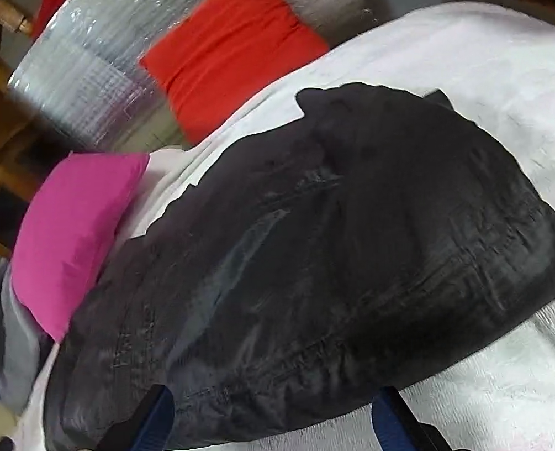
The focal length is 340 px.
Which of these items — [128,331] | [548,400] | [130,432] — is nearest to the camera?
[130,432]

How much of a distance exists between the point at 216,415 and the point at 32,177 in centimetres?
105.6

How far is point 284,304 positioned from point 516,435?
0.122m

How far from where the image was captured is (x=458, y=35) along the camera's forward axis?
0.350 metres

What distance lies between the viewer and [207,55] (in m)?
0.740

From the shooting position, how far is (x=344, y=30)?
0.802 meters

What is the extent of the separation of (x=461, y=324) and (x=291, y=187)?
133 millimetres

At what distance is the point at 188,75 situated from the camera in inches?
30.30

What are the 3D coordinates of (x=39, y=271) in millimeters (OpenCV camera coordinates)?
(-435, 61, 509)

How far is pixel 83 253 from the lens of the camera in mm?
499

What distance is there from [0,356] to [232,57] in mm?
920

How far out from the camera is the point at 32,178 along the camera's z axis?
33.82 inches

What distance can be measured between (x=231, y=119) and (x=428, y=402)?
0.585 metres

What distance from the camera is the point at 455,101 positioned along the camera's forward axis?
0.261 m

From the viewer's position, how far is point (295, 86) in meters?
0.540

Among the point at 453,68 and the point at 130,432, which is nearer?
the point at 130,432

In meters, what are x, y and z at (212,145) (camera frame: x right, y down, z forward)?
(-0.112, -0.145, 0.589)

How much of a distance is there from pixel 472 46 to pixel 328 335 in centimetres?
37.8

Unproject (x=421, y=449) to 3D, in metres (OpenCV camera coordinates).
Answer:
(0.037, 0.054, 0.066)

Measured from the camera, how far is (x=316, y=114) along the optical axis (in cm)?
27.3

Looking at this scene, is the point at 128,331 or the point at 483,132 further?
the point at 128,331

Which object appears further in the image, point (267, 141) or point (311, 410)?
point (267, 141)

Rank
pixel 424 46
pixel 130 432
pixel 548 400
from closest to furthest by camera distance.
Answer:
1. pixel 130 432
2. pixel 548 400
3. pixel 424 46
